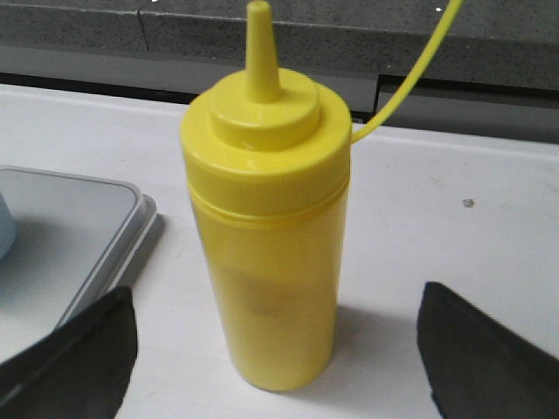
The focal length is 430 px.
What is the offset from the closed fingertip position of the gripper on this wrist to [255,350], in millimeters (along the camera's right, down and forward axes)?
(-14, 43, 98)

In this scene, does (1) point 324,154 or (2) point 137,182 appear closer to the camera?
(1) point 324,154

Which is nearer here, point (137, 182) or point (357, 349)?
point (357, 349)

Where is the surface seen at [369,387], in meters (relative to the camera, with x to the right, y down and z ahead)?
(0.052, 0.106, 0.244)

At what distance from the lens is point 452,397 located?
9.8cm

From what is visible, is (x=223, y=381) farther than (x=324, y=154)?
Yes

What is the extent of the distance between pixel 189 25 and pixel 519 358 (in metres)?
0.379

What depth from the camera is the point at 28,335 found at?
0.237 metres

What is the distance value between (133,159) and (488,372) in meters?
0.364

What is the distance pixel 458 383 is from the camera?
0.095m

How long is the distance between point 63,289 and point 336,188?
0.192 meters

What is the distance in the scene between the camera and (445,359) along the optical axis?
0.330ft

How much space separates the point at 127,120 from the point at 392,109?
0.340 m

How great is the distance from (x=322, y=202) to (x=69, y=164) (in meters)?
0.323

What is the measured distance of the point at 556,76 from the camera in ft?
1.112

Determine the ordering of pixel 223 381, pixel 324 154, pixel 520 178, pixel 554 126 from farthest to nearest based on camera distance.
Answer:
pixel 554 126 > pixel 520 178 > pixel 223 381 > pixel 324 154

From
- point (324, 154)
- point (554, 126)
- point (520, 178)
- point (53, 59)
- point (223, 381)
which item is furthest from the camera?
point (53, 59)

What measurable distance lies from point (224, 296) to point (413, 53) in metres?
0.268

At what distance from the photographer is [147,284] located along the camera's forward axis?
11.77 inches

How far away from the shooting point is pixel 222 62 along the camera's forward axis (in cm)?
41.1

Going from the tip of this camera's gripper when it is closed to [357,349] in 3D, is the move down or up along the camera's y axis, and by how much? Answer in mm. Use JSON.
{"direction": "down", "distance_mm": 58}

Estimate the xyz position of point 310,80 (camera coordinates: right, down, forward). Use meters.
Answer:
(0.011, -0.040, 0.147)

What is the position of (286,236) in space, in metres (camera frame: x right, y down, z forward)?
(0.003, 0.013, 0.148)

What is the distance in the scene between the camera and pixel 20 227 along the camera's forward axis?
11.50 inches

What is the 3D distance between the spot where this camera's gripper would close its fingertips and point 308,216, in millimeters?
40

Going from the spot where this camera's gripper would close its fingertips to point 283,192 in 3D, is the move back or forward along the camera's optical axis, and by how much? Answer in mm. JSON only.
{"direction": "forward", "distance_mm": 18}

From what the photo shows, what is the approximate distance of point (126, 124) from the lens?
17.09 inches
